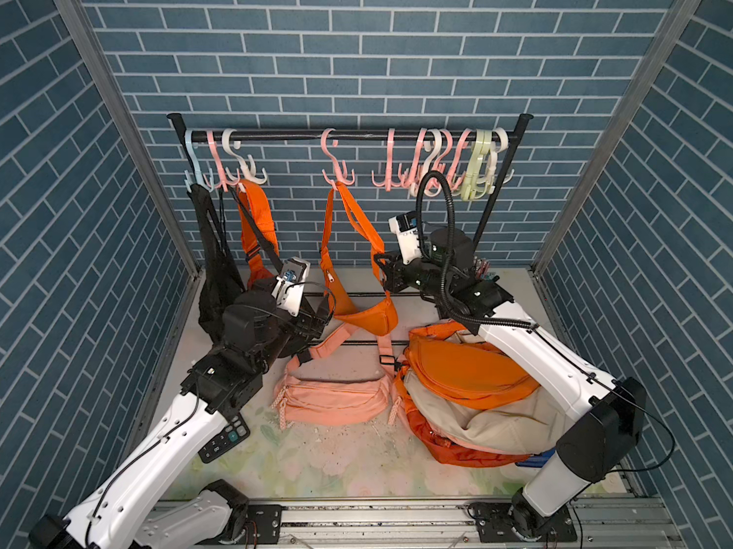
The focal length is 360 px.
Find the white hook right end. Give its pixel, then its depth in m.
(500, 139), 0.656 m
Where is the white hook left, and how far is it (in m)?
(245, 172), 0.726 m
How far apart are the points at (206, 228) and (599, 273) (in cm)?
99.4
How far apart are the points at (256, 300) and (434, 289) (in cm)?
30.9
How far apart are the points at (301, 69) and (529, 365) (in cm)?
76.4
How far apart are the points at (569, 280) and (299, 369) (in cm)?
85.8
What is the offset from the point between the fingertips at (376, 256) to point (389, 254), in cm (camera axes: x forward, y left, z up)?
-5.5, -2.2, -0.3
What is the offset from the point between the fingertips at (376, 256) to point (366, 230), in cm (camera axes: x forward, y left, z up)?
-3.3, 2.1, 4.8
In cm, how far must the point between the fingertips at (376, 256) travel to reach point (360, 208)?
10.4
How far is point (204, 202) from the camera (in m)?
0.713
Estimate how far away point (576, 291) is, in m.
1.079
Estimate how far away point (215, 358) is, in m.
0.512
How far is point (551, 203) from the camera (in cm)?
108.2
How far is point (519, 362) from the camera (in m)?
0.535
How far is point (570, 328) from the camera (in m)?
1.110
